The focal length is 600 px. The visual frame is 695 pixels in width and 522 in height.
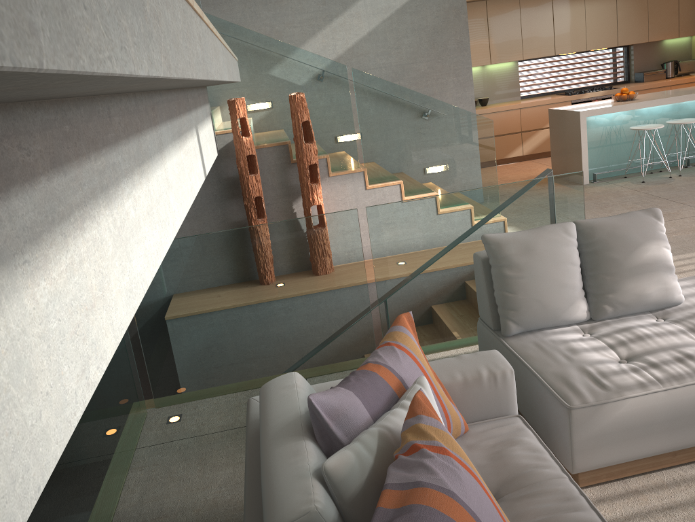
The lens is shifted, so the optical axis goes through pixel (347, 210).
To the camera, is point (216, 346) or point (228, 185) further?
point (228, 185)

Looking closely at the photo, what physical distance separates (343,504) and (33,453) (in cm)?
86

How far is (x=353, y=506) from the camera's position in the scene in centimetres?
151

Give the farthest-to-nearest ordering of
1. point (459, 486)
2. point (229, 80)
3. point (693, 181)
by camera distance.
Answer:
point (693, 181) → point (229, 80) → point (459, 486)

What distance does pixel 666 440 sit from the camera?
2363 millimetres

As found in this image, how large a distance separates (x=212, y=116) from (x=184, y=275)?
2165mm

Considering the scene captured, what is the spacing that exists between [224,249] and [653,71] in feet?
29.2

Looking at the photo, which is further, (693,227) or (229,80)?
(693,227)

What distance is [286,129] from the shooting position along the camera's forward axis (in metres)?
5.37

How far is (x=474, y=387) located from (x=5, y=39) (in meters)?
2.19

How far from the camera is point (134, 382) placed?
130 inches

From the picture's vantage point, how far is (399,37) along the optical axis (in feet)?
21.9

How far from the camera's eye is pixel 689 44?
10021mm

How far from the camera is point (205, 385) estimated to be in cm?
351

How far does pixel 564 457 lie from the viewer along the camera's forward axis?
2.37 m

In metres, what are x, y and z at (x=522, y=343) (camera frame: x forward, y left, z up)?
(2.83, -0.82, -0.63)

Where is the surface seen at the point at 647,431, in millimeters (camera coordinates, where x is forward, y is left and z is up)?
(2338, -1168, -862)

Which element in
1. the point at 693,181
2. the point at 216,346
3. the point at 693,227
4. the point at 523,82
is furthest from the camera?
the point at 523,82

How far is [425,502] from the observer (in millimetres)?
1297

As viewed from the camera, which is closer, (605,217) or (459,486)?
(459,486)

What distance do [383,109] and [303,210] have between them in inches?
46.0

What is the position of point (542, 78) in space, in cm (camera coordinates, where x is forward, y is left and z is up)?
(992, -323, 218)

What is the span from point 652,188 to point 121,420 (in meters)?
6.06
